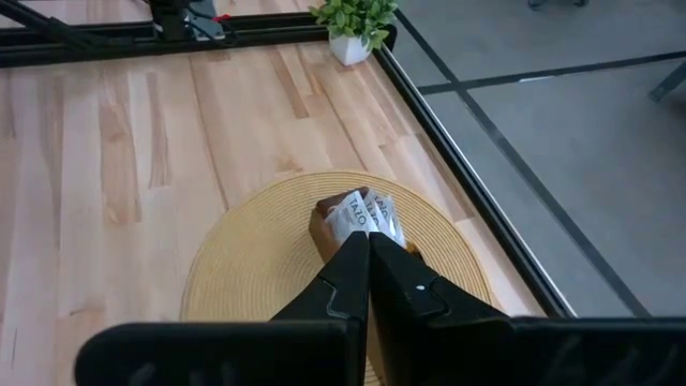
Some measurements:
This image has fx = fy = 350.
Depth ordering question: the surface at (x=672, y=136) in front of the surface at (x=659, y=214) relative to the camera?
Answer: No.
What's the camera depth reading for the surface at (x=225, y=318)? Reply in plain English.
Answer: I'd say 38.1 centimetres.
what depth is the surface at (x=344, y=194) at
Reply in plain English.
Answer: 41.6 centimetres from the camera.
